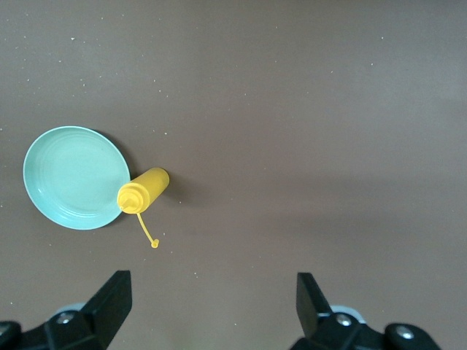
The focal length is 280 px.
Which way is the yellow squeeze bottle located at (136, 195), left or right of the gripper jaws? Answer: Going by the photo, left.
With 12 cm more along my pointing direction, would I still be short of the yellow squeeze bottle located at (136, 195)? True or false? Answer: True
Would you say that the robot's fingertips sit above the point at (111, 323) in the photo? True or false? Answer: True.
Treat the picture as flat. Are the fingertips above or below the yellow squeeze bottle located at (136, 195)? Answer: The fingertips appear below the yellow squeeze bottle located at (136, 195) in the picture.
